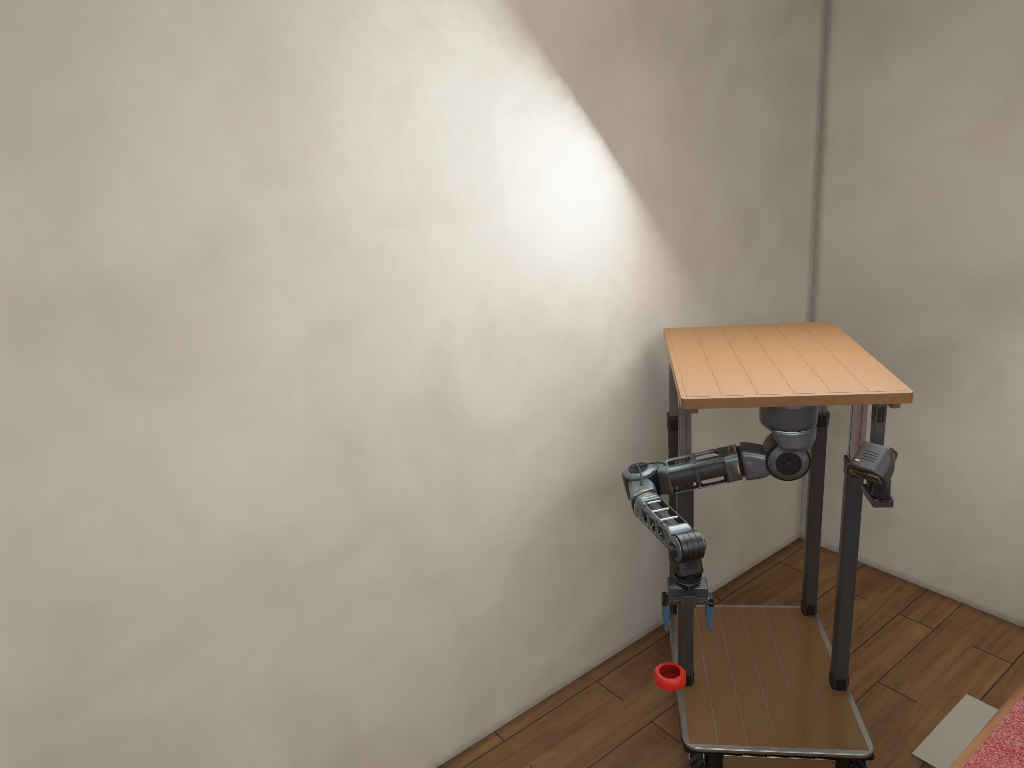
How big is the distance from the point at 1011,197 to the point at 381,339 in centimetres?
226.4

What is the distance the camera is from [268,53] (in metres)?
1.700

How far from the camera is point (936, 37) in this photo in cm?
266.1

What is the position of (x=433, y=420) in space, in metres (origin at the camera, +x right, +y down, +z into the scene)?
(-0.234, 0.109, 2.190)

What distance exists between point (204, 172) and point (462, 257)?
28.86 inches

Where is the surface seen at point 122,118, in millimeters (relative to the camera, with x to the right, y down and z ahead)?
(-820, -559, 1550)

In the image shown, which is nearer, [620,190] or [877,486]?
[877,486]

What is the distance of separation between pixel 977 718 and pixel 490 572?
1.729m

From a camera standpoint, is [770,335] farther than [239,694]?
Yes

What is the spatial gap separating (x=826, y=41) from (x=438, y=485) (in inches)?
93.49

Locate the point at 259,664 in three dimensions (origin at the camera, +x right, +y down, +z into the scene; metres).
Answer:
(-0.688, 0.764, 2.004)

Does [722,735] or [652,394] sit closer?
[722,735]

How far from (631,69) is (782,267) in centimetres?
118.4

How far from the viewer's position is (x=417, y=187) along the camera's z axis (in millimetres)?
2001

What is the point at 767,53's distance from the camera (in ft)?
9.118

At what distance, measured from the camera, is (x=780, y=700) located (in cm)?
247.1

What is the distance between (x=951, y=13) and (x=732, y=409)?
5.353 ft

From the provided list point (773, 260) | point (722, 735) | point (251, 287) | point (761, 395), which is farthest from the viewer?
point (773, 260)

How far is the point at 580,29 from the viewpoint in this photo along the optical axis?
87.65 inches

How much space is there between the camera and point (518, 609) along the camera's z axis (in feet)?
8.439

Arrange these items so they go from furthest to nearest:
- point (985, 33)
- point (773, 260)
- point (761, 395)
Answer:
1. point (773, 260)
2. point (985, 33)
3. point (761, 395)

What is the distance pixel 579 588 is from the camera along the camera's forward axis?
2747 millimetres

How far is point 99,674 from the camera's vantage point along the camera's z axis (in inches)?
68.98
